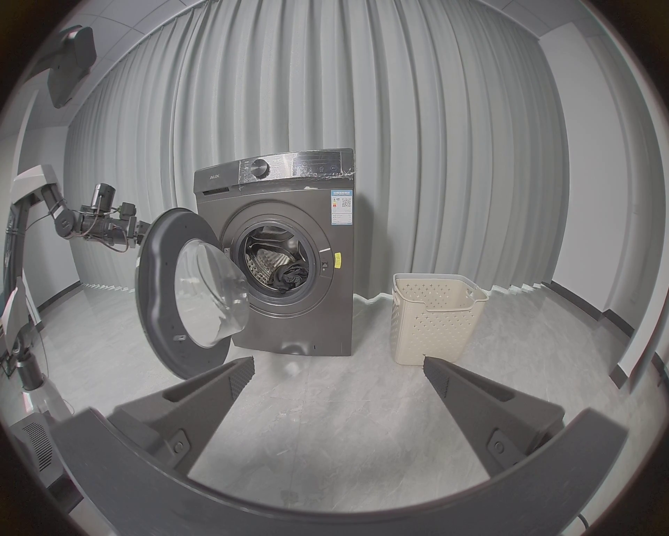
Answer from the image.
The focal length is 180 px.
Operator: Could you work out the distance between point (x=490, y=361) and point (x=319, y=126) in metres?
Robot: 1.562
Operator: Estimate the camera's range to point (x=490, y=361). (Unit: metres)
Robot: 0.650
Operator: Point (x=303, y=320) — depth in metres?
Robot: 0.716
